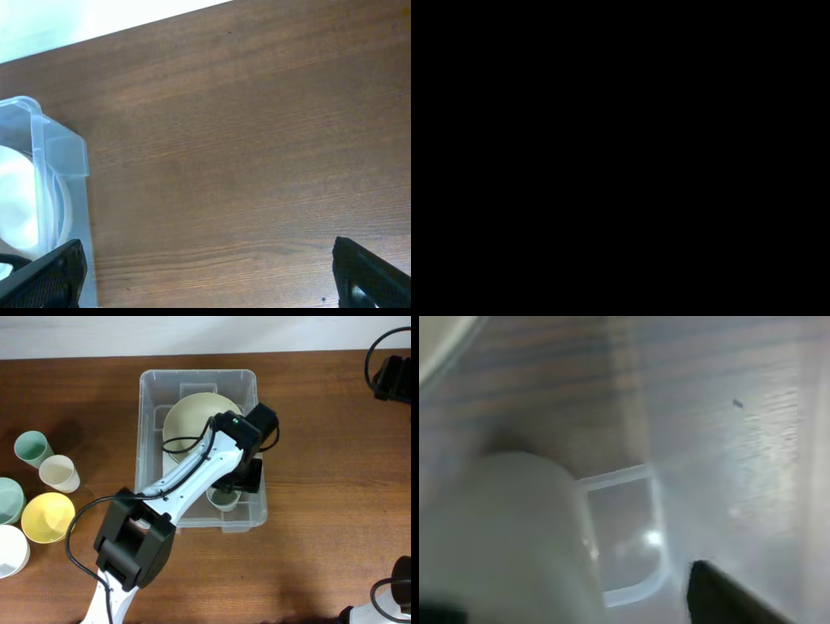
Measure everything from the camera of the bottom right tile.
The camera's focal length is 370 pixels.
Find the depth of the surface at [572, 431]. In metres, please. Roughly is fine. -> ~0.16 metres.
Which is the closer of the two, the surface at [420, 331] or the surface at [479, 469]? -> The surface at [420, 331].
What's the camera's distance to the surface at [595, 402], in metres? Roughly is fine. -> ~0.15 metres.
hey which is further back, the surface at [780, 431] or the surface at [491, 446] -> The surface at [780, 431].
